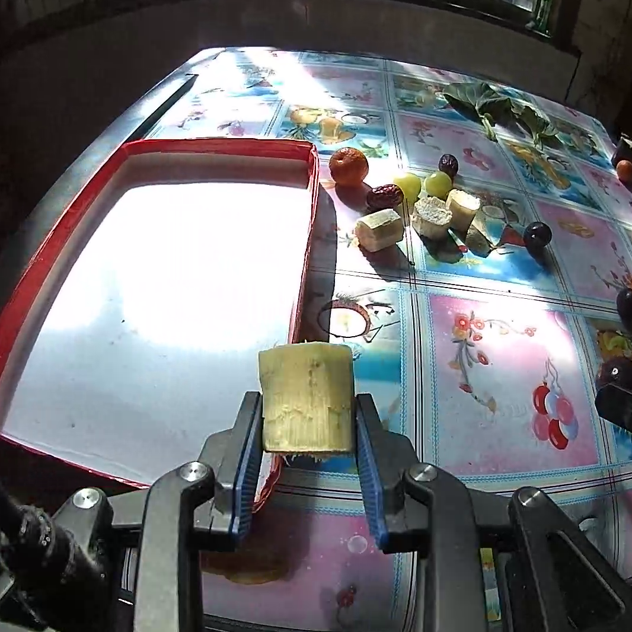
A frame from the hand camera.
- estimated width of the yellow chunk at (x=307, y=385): 3 cm
